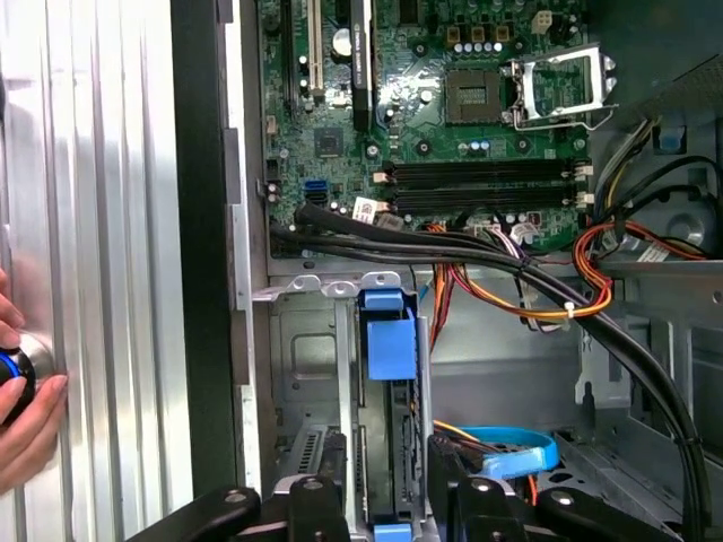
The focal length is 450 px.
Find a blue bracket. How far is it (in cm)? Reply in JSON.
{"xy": [390, 338], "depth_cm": 19.8}
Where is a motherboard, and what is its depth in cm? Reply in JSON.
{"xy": [390, 95], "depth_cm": 33.6}
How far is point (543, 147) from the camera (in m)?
0.337
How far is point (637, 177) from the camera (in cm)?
34.4
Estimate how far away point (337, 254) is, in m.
0.273
